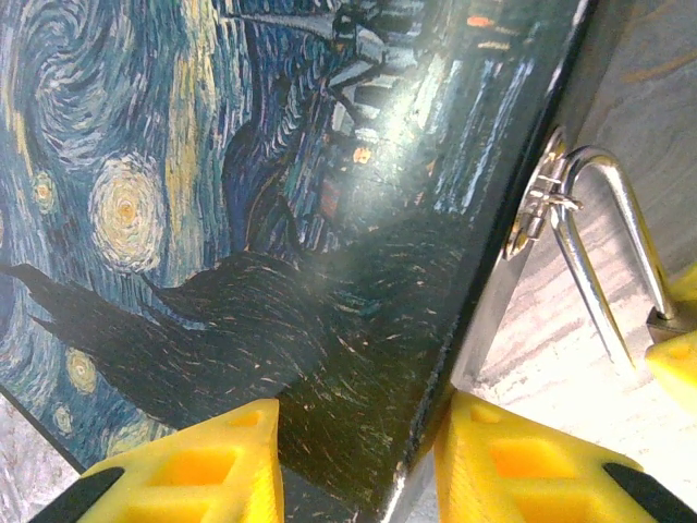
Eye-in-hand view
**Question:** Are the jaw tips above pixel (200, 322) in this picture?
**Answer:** No.

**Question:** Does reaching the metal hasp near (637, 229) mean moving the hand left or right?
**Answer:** I'd say right.

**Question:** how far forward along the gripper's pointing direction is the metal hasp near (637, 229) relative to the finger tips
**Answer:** 5.1 centimeters more.

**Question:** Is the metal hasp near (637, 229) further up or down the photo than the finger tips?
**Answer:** In the photo, the metal hasp near (637, 229) appears further up.

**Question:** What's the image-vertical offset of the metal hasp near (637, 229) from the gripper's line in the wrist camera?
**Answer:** Moving 2.6 centimeters up aligns it.

